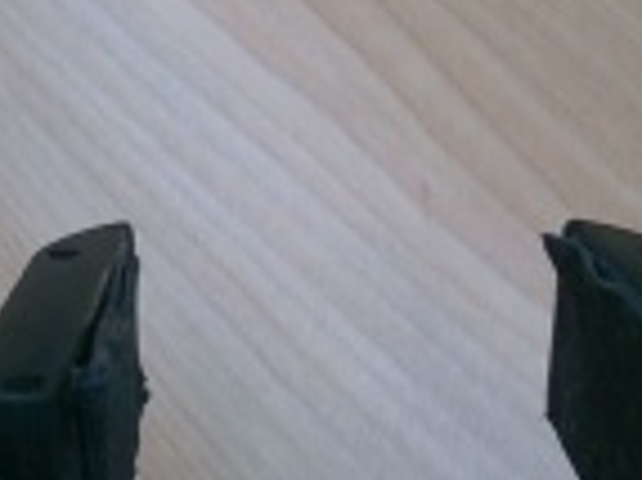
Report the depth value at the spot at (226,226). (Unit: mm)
It's 180 millimetres away.
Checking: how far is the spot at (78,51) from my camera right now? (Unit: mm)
191 millimetres from the camera.
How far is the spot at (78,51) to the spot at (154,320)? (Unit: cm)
I'd say 5.9 centimetres.
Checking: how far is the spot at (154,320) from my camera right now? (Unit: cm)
I'd say 16.9 centimetres.
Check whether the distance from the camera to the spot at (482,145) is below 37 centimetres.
Yes
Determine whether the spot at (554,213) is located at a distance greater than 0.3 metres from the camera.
No
